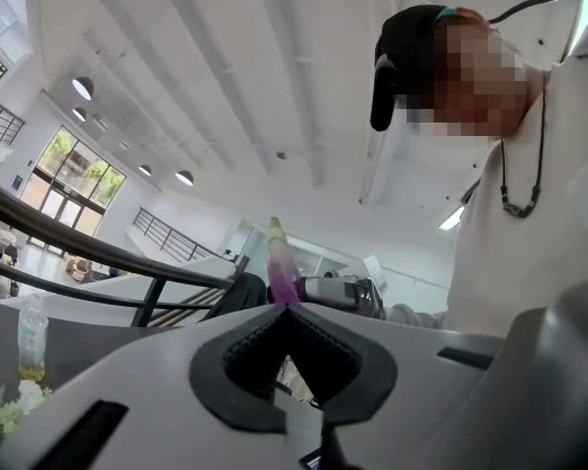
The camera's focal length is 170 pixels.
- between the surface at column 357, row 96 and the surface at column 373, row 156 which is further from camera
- the surface at column 373, row 156
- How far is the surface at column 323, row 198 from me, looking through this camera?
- ~4.29 m
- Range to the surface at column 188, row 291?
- ~2.61 m
